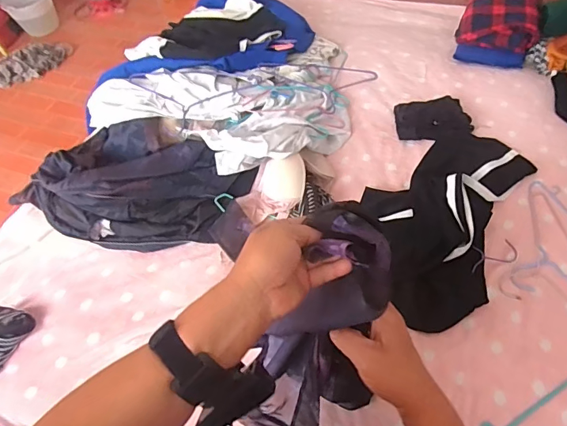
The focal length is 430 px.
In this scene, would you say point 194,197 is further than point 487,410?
Yes

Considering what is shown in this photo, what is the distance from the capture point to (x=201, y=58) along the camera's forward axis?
129.7 centimetres

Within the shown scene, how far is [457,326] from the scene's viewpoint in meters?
0.834

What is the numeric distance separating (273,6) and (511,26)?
0.821 meters

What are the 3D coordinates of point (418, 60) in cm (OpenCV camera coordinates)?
(44.7, -50.4, 138.1)

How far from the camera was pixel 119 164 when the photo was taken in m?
1.116

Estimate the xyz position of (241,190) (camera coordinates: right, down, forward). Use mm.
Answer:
(-104, -58, 1118)

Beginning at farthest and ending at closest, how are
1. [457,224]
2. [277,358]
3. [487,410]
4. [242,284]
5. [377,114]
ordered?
1. [377,114]
2. [457,224]
3. [487,410]
4. [277,358]
5. [242,284]

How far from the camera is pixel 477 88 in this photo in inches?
49.29

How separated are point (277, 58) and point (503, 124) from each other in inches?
26.74

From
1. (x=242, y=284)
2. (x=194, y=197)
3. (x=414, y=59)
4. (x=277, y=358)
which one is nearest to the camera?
(x=242, y=284)

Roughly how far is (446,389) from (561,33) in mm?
1100

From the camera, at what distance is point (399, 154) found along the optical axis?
1.128 meters

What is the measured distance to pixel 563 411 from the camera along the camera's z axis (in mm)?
714

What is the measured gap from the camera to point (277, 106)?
1.205 meters

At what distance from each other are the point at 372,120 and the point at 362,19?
2.074 ft

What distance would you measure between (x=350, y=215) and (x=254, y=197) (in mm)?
698

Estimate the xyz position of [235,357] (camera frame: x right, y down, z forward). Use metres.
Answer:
(-0.038, 0.117, 0.359)

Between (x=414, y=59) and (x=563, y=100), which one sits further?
(x=414, y=59)

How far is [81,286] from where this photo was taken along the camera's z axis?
1008 millimetres

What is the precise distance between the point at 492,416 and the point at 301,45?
1.160 metres

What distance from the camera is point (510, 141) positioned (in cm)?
108.3

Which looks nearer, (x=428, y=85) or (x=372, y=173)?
(x=372, y=173)
